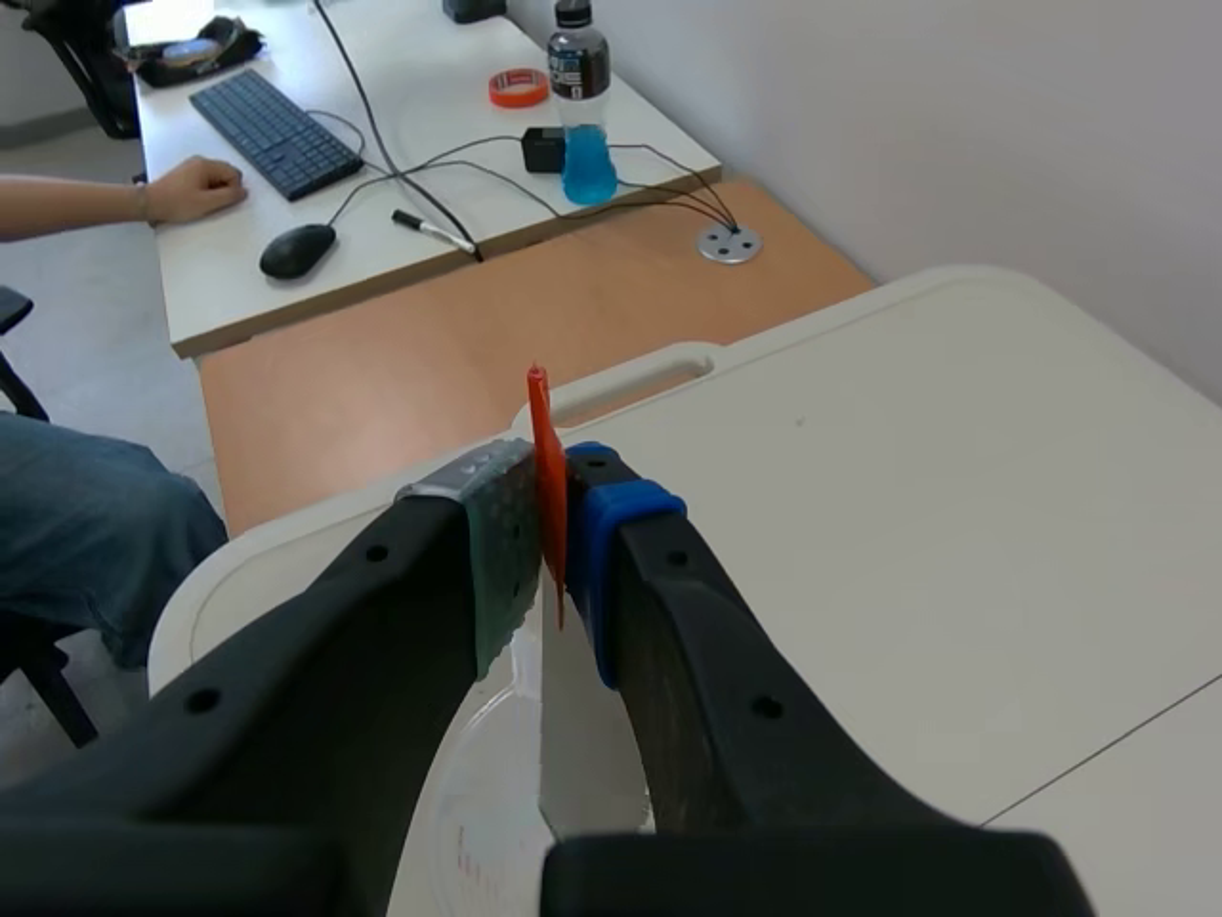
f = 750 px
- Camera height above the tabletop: 313 millimeters
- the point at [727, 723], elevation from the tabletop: 248 millimeters
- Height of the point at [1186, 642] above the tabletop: 0 millimeters
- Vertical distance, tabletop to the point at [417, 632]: 230 millimeters
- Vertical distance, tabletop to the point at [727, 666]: 244 millimeters
